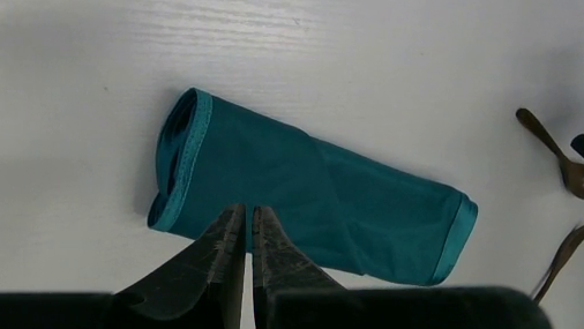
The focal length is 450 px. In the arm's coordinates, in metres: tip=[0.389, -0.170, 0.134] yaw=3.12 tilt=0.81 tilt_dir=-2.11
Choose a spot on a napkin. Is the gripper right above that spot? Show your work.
Napkin: at (321, 192)
Spot straight below the gripper: (158, 154)
Offset right in the picture: about 0.101 m
Offset up in the picture: about -0.032 m
Picture right, in the arm's axes = (cos(yaw), sin(yaw)) = (cos(3.12), sin(3.12)) = (-1.000, 0.022)
Picture up, in the arm's axes = (-sin(yaw), cos(yaw)) = (-0.022, -1.000)
Move = offset right * picture right + offset up * picture up = 0.101 * (-1.000, 0.022) + (-0.032) * (-0.022, -1.000) = (-0.100, 0.034) m
New position = tip + move = (0.389, -0.170) + (-0.100, 0.034) = (0.289, -0.136) m
Length of the move = sqrt((-0.100)^2 + 0.034^2) = 0.106 m
Lined up (within 0.02 m)? 0.106 >= 0.02, so no
